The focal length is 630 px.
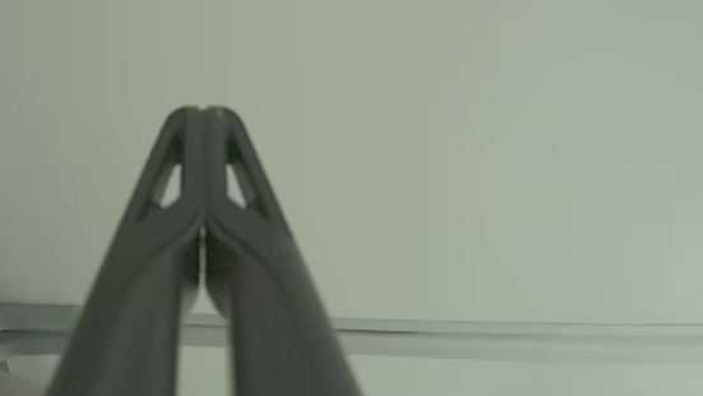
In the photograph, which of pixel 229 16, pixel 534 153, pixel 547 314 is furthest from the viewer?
pixel 547 314

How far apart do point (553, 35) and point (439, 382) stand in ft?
1.83

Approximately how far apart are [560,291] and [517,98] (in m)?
0.31

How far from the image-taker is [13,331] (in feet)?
2.86

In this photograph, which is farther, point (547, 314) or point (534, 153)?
point (547, 314)

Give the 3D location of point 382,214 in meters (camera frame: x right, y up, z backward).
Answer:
(0.034, -0.017, -0.781)

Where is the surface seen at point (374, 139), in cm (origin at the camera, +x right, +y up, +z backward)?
(2.5, 6.5, -70.3)

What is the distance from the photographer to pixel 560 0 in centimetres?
60.8

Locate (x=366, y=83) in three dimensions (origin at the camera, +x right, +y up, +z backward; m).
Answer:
(0.017, 0.117, -0.654)

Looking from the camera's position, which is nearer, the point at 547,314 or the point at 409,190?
the point at 409,190

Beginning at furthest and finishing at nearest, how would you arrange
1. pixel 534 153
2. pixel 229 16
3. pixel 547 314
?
pixel 547 314
pixel 534 153
pixel 229 16

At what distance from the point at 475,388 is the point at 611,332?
20.0 cm

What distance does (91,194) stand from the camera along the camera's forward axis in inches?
28.31

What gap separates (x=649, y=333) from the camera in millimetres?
939

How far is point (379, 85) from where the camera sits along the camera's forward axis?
0.66m

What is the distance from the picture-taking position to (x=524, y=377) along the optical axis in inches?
39.47

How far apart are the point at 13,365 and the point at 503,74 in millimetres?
798

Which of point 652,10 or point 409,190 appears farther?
point 409,190

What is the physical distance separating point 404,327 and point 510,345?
0.469 ft

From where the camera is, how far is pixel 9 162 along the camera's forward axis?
674mm

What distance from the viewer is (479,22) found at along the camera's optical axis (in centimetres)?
61.6

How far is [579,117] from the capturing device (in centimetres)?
69.6

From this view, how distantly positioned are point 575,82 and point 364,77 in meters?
0.20
